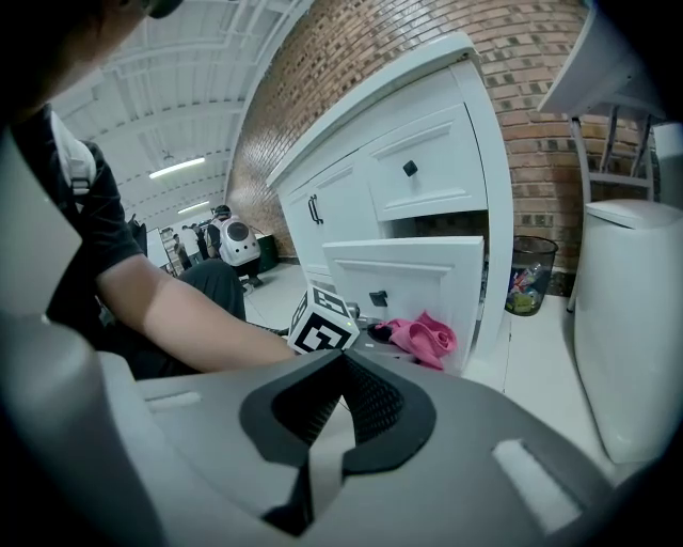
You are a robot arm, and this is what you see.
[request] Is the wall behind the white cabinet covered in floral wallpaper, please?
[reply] No, the wall behind the cabinet is made of brick.
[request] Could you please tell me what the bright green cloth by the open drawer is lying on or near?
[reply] The cloth by the open drawer is actually pink, not green, and it is draped at the drawer's front.
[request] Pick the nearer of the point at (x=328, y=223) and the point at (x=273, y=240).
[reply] point at (x=328, y=223)
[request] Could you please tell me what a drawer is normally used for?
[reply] A drawer is normally used for storing items and keeping them organised.
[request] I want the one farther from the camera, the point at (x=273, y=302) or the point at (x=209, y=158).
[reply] point at (x=209, y=158)
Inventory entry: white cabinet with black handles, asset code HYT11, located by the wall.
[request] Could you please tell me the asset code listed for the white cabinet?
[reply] The asset code listed for the white cabinet is HYT11.
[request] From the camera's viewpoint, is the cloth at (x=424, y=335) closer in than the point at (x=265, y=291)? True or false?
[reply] true
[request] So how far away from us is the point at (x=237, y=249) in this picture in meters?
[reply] 1.35
